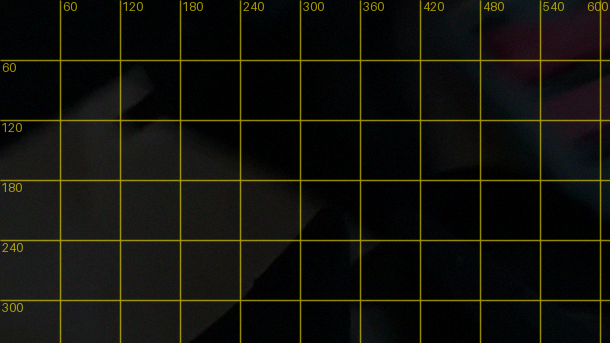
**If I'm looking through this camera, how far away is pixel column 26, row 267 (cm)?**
approx. 18.7 centimeters

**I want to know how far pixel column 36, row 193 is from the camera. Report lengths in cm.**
approx. 20.2 centimeters

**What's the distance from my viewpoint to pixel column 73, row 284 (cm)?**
approx. 18.4 centimeters

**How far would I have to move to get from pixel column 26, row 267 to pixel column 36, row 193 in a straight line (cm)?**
approx. 2.7 centimeters

